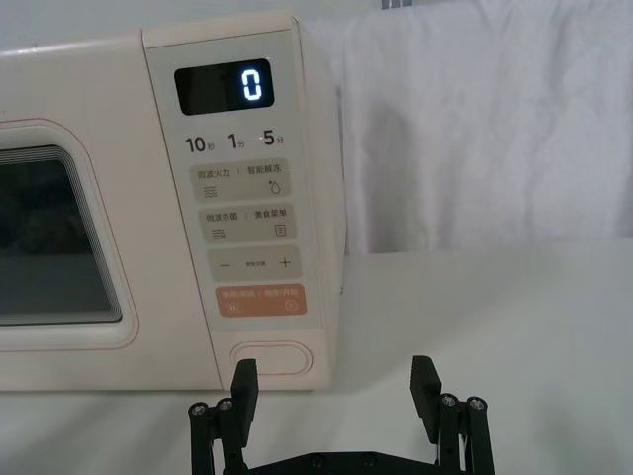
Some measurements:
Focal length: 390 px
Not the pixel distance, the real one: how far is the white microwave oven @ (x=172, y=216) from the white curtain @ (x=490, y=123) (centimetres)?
About 45.6cm.

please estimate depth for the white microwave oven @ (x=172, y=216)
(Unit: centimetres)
About 23.6cm from the camera.

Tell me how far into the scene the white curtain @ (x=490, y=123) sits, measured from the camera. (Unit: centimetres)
Roughly 52.4cm.

